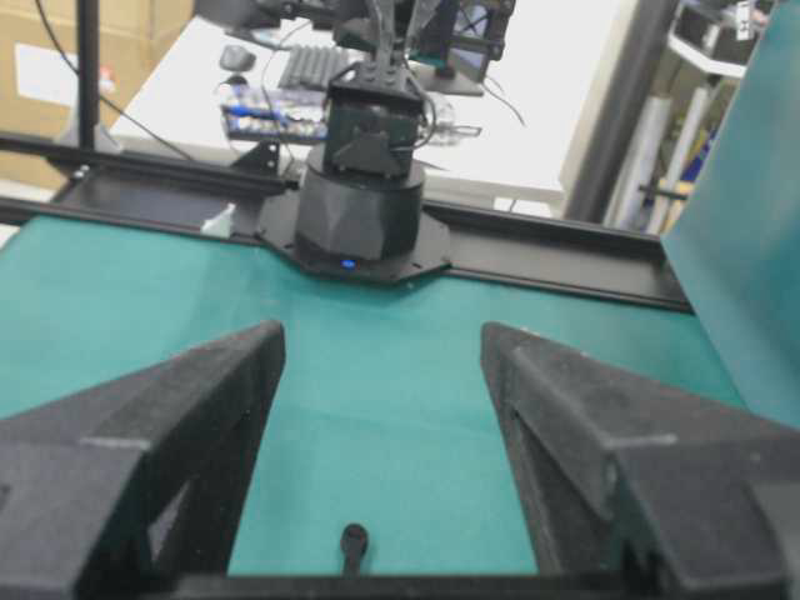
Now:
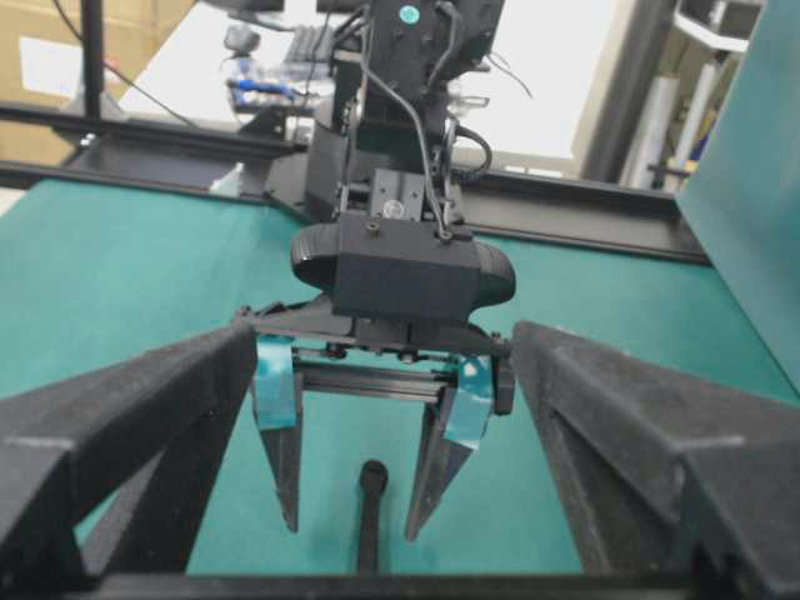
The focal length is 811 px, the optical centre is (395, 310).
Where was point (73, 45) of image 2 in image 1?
[65, 53]
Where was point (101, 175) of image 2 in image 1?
[94, 213]
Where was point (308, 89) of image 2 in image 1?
[302, 115]
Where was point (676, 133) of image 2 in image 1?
[669, 151]
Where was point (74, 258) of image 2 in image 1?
[65, 302]
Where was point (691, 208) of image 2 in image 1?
[676, 250]
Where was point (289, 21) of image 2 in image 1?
[285, 40]
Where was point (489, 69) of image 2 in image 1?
[481, 94]
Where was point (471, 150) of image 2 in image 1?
[462, 182]
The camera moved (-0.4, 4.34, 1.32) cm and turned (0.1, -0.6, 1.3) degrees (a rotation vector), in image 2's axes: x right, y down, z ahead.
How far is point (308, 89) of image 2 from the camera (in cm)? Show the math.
In image 1: (302, 115)
Lens distortion: small
Corrected for the turn = (302, 115) rotated by (-0.1, 0.6, -1.3) degrees = (306, 119)
Shift in y = 119 - 89 = 30 px
Pixels from centre = 119 - 310 = -191 px
Depth = (focal length * move down - pixels from centre * move ahead) / shift = (811 * 4.34 - (-191) * 1.32) / 30 = (3519.74 - (-252.12)) / 30 = 3771.86 / 30 = 125.7 cm
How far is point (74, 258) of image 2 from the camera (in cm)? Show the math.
In image 1: (65, 302)
Lens distortion: small
Corrected for the turn = (65, 302) rotated by (-0.1, 0.6, -1.3) degrees = (75, 311)
Shift in y = 311 - 258 = 53 px
Pixels from centre = 311 - 310 = 1 px
Depth = (focal length * move down - pixels from centre * move ahead) / shift = (811 * 4.34 - 1 * 1.32) / 53 = (3519.74 - 1.32) / 53 = 3518.42 / 53 = 66.4 cm
